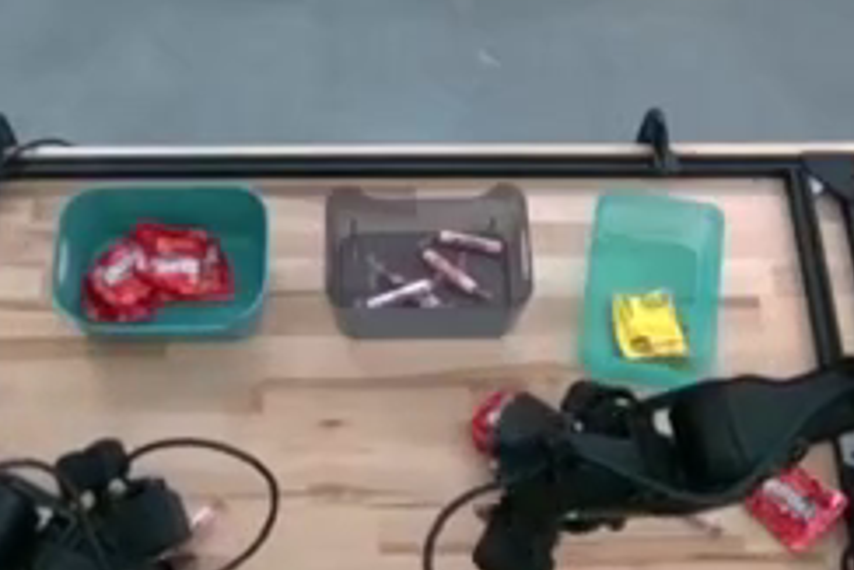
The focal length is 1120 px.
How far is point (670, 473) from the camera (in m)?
0.725
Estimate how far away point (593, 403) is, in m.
0.890
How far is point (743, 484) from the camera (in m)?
0.709
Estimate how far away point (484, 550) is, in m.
0.807
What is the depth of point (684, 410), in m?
0.731
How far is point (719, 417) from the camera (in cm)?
71.6
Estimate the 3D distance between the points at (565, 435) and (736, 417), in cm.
10.9
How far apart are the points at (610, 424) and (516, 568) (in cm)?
15.8
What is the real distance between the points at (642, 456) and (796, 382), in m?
0.107
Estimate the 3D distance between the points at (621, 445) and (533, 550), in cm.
13.6
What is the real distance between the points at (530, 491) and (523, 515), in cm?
11.3
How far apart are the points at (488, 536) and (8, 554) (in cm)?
35.0
